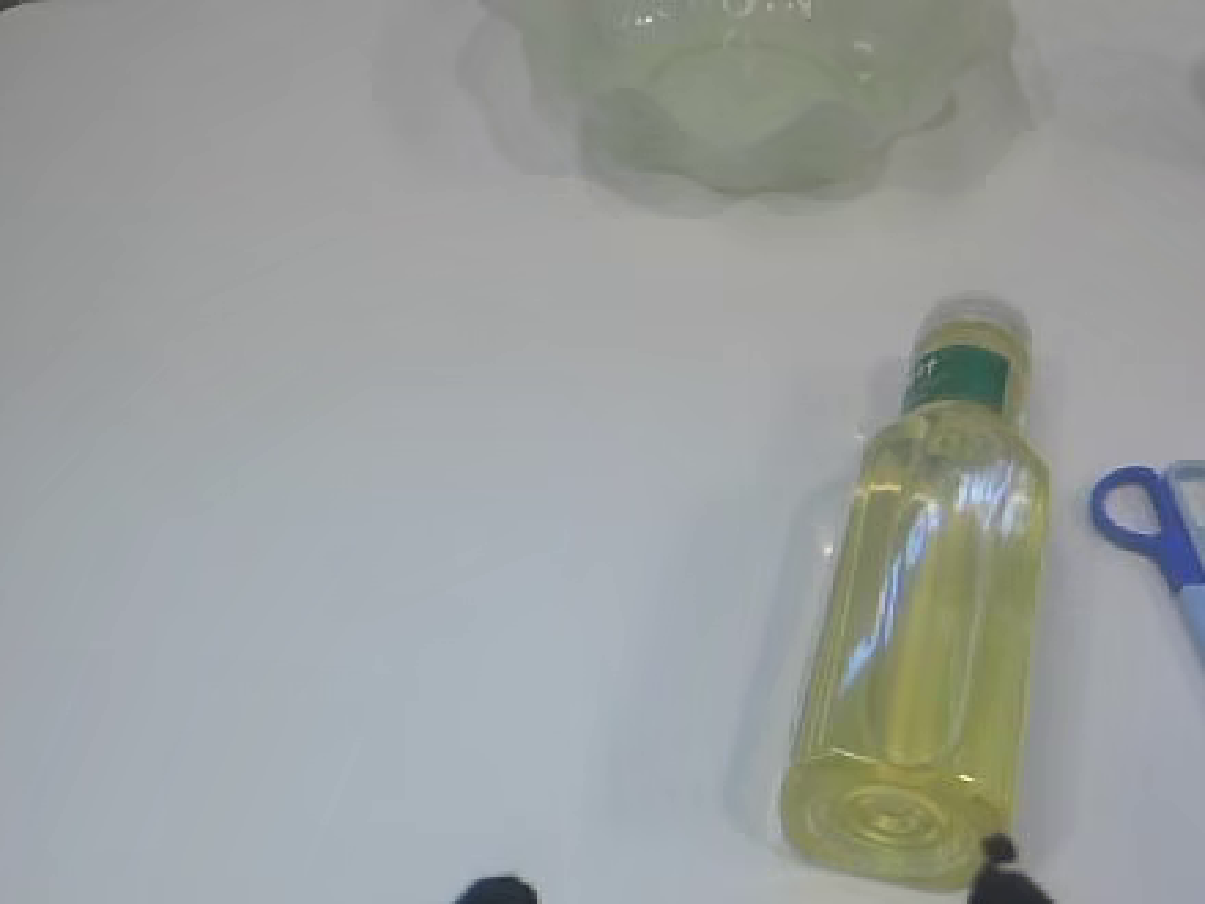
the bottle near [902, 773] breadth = 0.058 m
